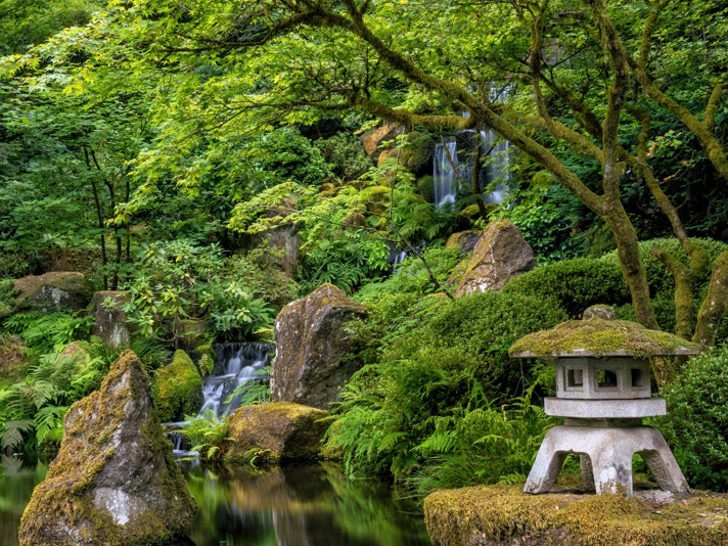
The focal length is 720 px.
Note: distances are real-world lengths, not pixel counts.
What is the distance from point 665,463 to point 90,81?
569cm

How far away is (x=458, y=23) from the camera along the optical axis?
7832 mm

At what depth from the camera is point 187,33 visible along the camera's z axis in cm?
640

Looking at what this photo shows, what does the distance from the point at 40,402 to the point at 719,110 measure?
11.7 metres

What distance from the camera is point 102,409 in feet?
19.7

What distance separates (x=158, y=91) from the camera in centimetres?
729

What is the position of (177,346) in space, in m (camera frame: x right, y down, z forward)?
(-3.64, 1.43, 14.07)

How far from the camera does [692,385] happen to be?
525 centimetres

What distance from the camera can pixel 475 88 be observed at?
45.3 feet

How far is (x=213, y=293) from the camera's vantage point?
574 inches

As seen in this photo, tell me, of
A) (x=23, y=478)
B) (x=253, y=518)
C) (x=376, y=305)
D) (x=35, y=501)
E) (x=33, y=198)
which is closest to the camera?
(x=35, y=501)

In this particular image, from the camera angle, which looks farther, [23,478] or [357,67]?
[23,478]

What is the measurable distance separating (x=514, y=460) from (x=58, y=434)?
8.76m

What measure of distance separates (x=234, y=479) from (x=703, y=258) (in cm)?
576

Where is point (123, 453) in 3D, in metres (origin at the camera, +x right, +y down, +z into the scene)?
(-1.93, 1.45, 5.78)

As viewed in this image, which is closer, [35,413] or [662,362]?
[662,362]

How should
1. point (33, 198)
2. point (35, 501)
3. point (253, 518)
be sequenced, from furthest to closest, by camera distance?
point (33, 198) → point (253, 518) → point (35, 501)

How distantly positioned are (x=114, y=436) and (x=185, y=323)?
29.1 feet

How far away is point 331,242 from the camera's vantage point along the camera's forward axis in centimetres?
1768

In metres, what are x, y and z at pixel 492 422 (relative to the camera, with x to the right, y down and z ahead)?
(1.11, 1.30, 6.28)

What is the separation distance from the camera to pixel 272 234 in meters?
17.2

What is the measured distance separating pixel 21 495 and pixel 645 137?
776cm

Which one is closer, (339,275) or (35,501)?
(35,501)
